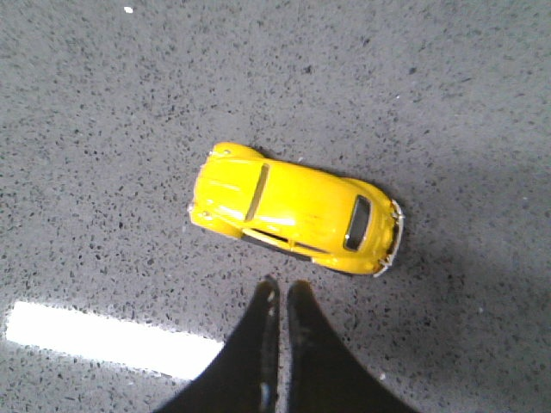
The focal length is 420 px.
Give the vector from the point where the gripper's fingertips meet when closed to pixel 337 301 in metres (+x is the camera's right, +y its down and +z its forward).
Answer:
(0.030, 0.023, 0.105)

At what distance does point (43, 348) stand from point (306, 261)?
0.485ft

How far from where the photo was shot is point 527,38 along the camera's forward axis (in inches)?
9.62

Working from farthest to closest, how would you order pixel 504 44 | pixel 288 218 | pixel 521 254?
1. pixel 504 44
2. pixel 521 254
3. pixel 288 218

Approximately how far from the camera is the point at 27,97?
25.6 cm

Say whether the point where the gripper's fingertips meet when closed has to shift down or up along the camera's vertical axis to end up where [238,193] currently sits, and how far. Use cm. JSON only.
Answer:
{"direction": "up", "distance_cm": 3.4}

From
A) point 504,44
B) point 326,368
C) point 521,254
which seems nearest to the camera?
point 326,368

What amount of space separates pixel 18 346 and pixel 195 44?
19.6 cm

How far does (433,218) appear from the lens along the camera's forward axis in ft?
0.744

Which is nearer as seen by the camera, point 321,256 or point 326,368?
point 326,368

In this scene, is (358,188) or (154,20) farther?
(154,20)

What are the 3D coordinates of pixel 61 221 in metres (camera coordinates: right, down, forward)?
(-0.122, 0.014, 0.239)

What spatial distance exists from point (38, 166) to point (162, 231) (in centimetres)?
8.4

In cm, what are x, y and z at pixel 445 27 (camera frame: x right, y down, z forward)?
(9.8, -9.9, 24.9)

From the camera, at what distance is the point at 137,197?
24.0 cm

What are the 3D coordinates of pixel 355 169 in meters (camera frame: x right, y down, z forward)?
(0.043, -0.016, 0.235)

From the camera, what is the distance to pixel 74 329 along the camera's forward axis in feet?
0.747

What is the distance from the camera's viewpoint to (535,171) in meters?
0.228

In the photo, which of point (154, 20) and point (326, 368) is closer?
point (326, 368)

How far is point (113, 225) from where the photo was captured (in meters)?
0.237

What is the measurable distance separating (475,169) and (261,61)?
136 millimetres

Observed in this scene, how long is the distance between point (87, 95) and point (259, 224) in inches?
5.51

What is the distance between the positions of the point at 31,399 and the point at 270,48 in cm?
23.4

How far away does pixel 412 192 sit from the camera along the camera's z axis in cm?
23.0

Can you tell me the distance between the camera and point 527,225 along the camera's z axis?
223mm

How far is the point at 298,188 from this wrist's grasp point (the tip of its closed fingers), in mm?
86

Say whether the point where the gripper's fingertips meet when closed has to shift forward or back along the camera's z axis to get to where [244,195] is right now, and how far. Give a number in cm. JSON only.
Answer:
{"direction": "forward", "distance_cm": 8.6}
